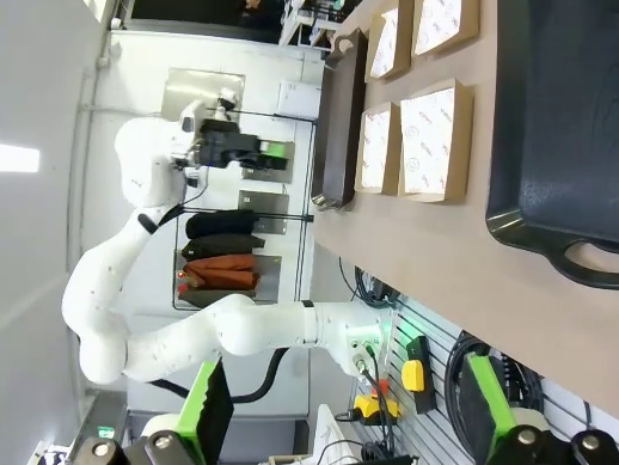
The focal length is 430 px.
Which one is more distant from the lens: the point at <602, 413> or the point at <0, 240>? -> the point at <0, 240>
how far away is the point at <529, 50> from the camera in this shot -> 0.4 m
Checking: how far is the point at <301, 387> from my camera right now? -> 4.8 m
